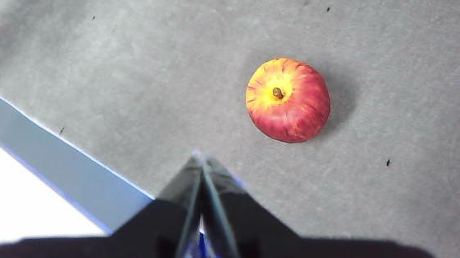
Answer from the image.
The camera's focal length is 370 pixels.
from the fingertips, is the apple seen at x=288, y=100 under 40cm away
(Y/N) Y
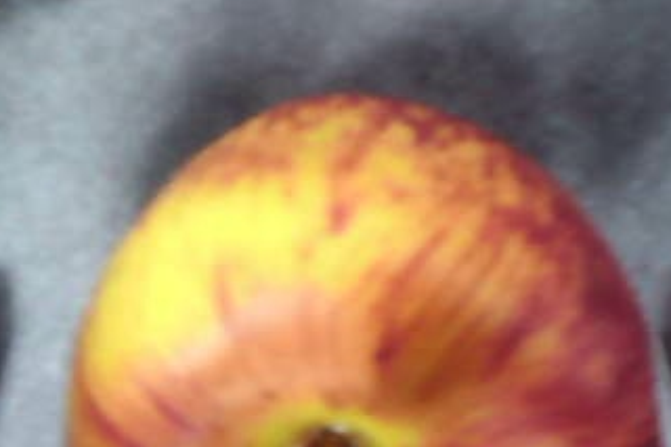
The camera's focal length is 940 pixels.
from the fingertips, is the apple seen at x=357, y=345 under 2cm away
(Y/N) N
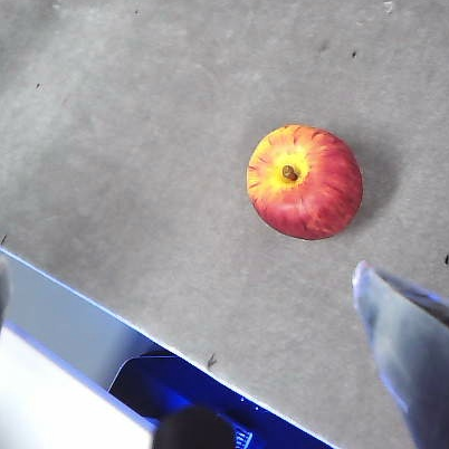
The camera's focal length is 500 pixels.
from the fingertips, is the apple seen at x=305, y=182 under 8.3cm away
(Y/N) N
